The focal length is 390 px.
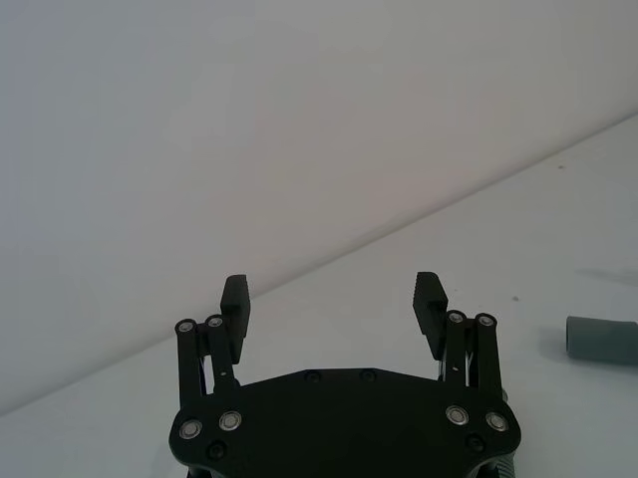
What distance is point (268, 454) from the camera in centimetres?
8.2

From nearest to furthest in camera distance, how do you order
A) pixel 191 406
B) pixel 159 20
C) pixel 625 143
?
pixel 191 406, pixel 159 20, pixel 625 143

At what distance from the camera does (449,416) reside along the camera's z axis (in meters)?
0.09

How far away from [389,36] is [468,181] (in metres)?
0.21

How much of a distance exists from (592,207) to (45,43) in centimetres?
49.7

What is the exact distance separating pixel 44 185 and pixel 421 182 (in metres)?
0.36

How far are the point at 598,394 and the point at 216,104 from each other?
325 mm

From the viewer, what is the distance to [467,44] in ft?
1.36

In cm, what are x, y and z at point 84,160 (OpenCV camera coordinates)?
(-16.7, -5.7, 27.8)

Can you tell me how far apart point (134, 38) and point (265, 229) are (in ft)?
0.60

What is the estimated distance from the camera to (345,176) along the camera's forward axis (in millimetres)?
397

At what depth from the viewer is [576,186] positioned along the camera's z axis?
45.2cm

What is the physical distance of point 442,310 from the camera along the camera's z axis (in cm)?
14.3

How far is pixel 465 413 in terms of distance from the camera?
0.09 metres

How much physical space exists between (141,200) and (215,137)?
3.04 inches

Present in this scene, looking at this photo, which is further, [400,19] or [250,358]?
[400,19]

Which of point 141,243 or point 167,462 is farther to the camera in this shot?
point 141,243

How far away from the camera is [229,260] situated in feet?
1.19

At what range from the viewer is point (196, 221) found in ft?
1.10

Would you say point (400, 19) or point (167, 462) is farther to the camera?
point (400, 19)

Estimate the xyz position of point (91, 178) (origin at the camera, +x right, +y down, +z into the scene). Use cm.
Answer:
(-16.6, -4.5, 28.4)

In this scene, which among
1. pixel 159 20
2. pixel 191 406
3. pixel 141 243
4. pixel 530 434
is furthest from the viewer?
pixel 141 243

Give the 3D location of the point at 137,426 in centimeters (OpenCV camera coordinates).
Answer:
(-11.2, 11.5, 24.0)
